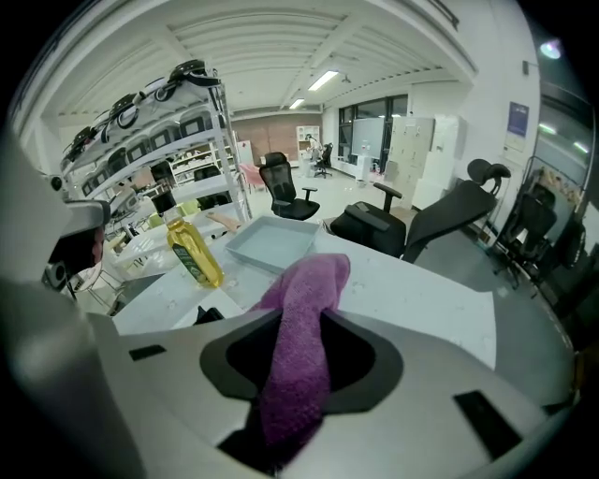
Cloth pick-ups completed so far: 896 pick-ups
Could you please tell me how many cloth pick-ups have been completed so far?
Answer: So far, 896 pick-ups have been completed.
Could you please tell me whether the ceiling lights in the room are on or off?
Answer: The ceiling lights are on.
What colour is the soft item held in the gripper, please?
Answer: Purple.
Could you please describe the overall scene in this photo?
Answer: A gripper holds a piece of cloth over a white table, where a bottle of yellow liquid and a shallow tray are sitting. Behind the table is a large indoor workspace with several black office chairs, and a tall shelving unit holding dark equipment stands on the left.
Find the depth of the point at (x=357, y=312). I need it in centimetres. Just the number.
Answer: 21
